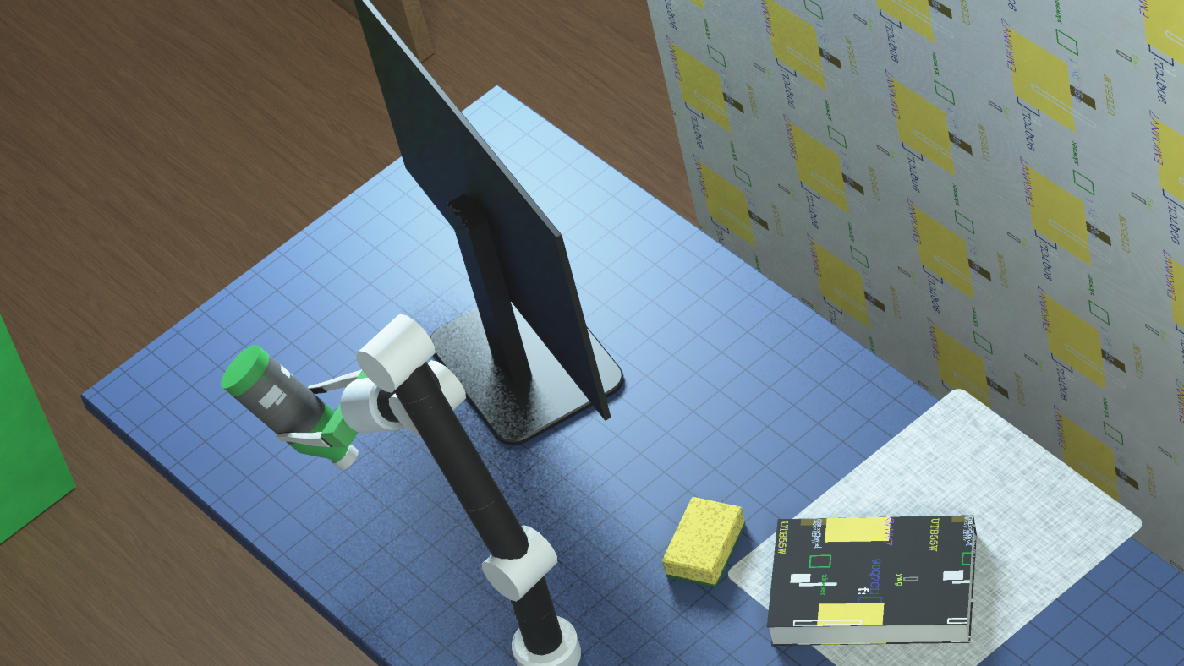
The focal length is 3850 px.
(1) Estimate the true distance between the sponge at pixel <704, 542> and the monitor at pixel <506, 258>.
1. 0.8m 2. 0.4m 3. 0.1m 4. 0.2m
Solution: 2
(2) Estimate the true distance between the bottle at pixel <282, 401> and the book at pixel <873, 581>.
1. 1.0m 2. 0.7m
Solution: 2
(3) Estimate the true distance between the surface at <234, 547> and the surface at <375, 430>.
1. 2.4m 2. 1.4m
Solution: 2
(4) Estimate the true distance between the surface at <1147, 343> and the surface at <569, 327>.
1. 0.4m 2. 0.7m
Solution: 2
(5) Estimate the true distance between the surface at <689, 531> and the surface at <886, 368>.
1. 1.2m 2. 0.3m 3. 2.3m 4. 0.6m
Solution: 2
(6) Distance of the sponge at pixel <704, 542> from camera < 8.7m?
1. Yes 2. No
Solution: 1
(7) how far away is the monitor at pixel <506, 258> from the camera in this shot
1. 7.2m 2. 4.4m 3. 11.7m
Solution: 2
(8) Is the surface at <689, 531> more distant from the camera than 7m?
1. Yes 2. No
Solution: 2
